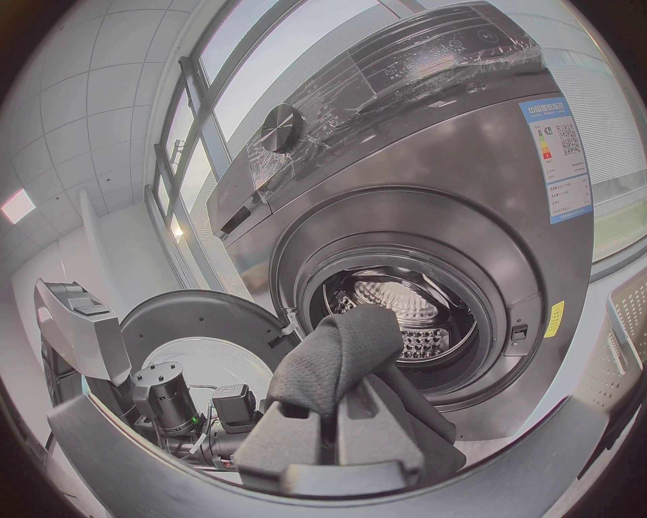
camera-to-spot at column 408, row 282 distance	47.8 cm.
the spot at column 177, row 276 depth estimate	281.9 cm.
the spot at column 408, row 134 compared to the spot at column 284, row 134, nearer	The spot at column 408, row 134.
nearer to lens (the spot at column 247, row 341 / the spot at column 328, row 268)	The spot at column 328, row 268.
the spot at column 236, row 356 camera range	28.4 cm.
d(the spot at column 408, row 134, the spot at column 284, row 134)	12.9 cm.
